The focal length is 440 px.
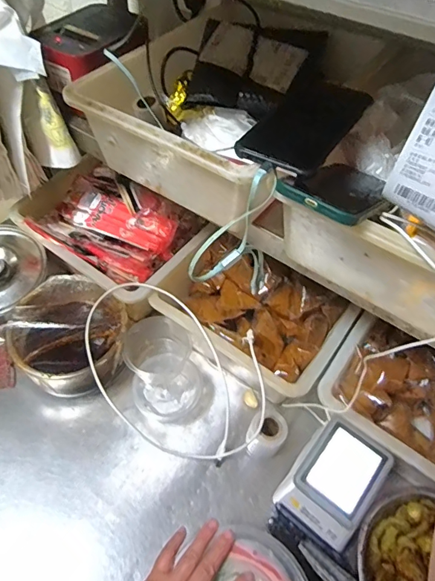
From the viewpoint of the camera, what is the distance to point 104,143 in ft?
1.801

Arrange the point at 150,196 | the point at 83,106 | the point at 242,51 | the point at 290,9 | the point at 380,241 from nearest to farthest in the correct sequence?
the point at 380,241
the point at 83,106
the point at 242,51
the point at 290,9
the point at 150,196

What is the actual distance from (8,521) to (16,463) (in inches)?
2.85

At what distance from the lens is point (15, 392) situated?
2.332 ft

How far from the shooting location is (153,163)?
20.41 inches

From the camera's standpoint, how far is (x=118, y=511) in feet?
2.030

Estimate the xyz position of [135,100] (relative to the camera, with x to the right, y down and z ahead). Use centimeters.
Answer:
(-11.1, -25.7, 57.2)

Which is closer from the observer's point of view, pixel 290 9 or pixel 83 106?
pixel 83 106

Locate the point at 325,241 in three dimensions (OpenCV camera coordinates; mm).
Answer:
(107, -50, 447)

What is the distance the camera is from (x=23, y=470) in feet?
2.112

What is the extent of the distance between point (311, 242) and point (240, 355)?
0.237 m

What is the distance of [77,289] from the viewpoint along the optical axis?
2.353 feet

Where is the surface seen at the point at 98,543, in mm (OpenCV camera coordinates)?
(-156, 326, 599)

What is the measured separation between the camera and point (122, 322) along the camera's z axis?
2.239 feet

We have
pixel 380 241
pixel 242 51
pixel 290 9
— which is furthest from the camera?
pixel 290 9

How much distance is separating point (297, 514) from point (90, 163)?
0.692m

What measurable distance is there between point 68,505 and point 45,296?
0.995 feet

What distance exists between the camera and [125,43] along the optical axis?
593 millimetres

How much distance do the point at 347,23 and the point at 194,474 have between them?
26.83 inches

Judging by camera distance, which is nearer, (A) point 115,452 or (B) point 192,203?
(B) point 192,203

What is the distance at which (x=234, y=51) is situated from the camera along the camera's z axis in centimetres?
59.4

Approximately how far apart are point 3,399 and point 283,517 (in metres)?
0.451

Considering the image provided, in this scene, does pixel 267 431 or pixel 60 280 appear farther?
pixel 60 280
